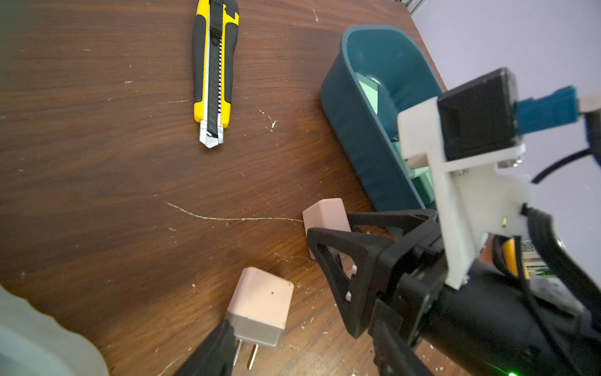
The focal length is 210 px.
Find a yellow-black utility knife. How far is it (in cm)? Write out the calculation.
Position in the image: (216, 20)
Endpoints: (194, 71), (232, 74)
Size in pixels = sqrt((232 - 194)^2 + (74 - 71)^2) = 38 px
Physical size: about 3.3 cm
Depth = focal length * physical size / size in pixels = 210 * 3.3 / 38 = 18.2 cm
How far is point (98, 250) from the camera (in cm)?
13.7
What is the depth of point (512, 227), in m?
0.096
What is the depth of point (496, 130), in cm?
8.6
